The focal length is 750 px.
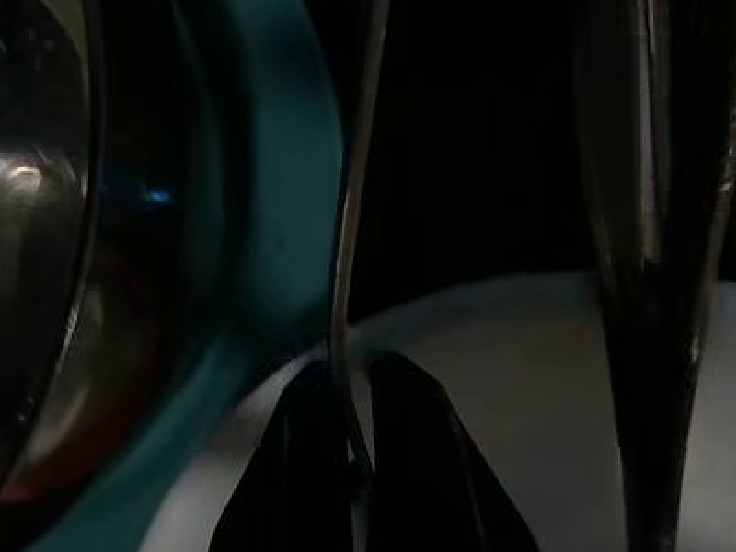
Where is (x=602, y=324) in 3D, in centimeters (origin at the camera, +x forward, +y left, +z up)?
(10.8, -3.3, -0.7)

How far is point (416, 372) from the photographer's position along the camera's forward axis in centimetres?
9.6

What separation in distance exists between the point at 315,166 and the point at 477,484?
0.090 m

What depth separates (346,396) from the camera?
0.097 m

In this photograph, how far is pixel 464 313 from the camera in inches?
4.41

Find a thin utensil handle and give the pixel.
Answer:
(365, 135)

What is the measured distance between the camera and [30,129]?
0.534 ft

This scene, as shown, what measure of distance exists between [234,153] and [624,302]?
0.085 meters

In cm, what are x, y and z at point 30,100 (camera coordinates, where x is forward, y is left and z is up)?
(16.2, 7.5, 3.9)

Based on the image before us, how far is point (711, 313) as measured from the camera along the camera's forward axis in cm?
10.1

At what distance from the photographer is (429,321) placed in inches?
4.40

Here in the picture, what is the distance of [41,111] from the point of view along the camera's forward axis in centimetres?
16.0

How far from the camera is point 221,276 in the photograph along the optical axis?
154 mm

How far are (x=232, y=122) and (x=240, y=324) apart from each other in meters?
0.042
